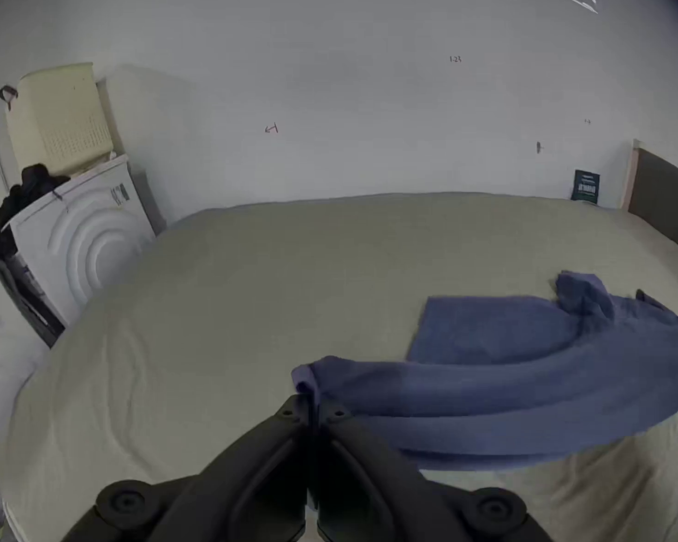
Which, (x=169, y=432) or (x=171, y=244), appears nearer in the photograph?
(x=169, y=432)

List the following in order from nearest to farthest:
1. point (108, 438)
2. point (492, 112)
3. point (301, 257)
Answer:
point (108, 438)
point (301, 257)
point (492, 112)

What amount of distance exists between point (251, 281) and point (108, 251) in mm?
671

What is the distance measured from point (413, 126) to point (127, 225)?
3.614ft

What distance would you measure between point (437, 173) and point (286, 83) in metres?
0.597

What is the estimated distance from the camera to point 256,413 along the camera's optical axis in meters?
0.264

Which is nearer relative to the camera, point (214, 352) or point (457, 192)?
point (214, 352)

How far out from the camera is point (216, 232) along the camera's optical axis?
2.409ft

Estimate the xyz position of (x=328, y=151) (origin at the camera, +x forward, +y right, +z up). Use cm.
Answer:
(85.3, -3.0, 41.5)

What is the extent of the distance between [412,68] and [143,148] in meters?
1.087

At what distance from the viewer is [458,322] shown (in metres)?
0.335

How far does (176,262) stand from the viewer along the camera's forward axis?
0.611 metres

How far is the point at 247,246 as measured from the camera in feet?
2.062

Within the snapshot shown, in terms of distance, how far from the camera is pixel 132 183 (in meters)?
0.794

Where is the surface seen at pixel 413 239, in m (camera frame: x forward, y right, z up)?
(0.566, 0.164, 0.071)

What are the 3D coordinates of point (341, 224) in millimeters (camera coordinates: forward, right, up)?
(671, 9, 120)

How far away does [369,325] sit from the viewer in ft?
1.202

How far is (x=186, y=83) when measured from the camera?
0.699 meters

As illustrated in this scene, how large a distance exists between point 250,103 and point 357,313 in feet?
2.686

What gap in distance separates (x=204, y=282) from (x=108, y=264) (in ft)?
1.787

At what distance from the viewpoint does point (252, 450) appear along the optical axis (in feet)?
0.211

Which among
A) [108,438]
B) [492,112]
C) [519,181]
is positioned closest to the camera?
[108,438]

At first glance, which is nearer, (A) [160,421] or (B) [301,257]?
(A) [160,421]
